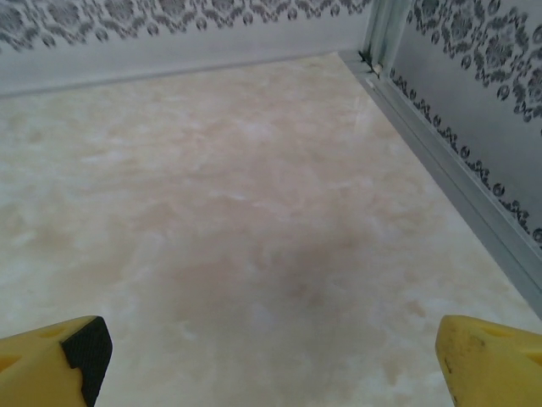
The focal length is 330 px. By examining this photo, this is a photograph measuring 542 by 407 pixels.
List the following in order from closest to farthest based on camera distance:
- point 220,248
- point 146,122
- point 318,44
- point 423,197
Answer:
point 220,248 → point 423,197 → point 146,122 → point 318,44

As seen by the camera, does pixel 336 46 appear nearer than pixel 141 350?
No

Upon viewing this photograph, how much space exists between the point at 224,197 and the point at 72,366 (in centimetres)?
22.1

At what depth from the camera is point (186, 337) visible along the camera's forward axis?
0.220 m

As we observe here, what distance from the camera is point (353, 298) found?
0.779 ft

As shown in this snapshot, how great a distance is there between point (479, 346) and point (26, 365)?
0.319 ft

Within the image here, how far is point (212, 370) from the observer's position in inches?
8.17

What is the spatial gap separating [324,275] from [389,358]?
0.069 meters

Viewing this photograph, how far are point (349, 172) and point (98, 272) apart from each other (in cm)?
22.9

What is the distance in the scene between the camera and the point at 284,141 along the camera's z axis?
0.342 meters

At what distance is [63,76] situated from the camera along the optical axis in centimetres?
42.0

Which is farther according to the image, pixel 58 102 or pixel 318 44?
pixel 318 44

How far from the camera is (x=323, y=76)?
1.371 feet

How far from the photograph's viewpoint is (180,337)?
0.220 metres

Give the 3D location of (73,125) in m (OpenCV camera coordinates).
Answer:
(-0.214, -0.088, 0.356)

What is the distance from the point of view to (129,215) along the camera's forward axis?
0.925ft

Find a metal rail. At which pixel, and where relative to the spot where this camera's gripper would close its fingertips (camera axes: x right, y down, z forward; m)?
(456,174), offset (0.193, -0.070, 0.252)

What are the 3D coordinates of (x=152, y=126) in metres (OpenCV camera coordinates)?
(-0.127, -0.086, 0.355)
